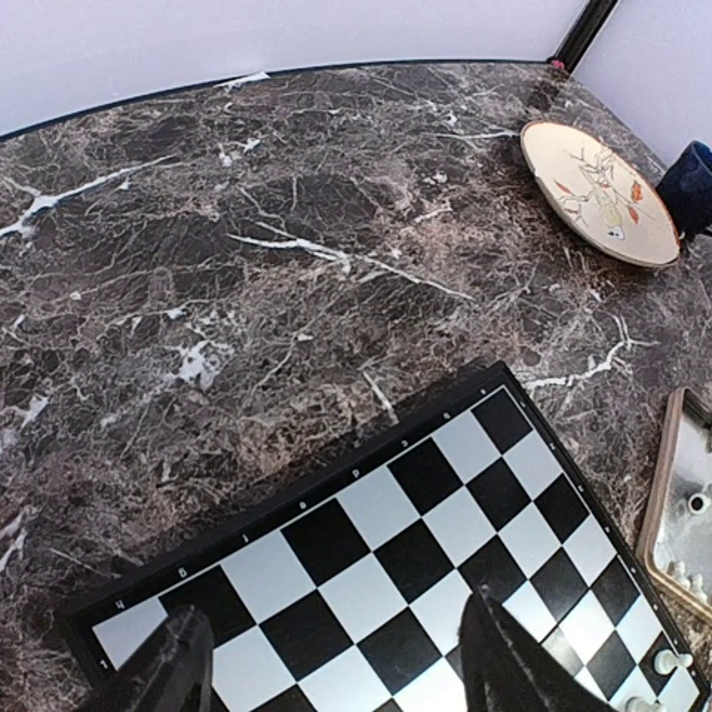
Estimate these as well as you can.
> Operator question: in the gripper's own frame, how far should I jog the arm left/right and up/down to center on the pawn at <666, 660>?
The in-plane displacement from the gripper axis to the pawn at <666, 660> amounts to 0.202 m right and 0.168 m down.
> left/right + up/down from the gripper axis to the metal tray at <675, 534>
In the tool frame, pointing the fingers straight at the metal tray at <675, 534> calls for a shift of 0.248 m right and 0.147 m down.
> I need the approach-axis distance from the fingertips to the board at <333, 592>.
Measured along the approach axis, the fingertips are short of the board at <333, 592> by 0.089 m.
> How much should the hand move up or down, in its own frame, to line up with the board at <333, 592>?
The gripper's vertical error to the board at <333, 592>, expressed in its own frame, is 0.096 m down.
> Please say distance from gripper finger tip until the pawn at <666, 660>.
Distance from the fingertips to the pawn at <666, 660>: 0.270 m.
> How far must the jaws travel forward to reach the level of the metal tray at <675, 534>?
To be level with the metal tray at <675, 534>, the gripper must still advance 0.153 m.
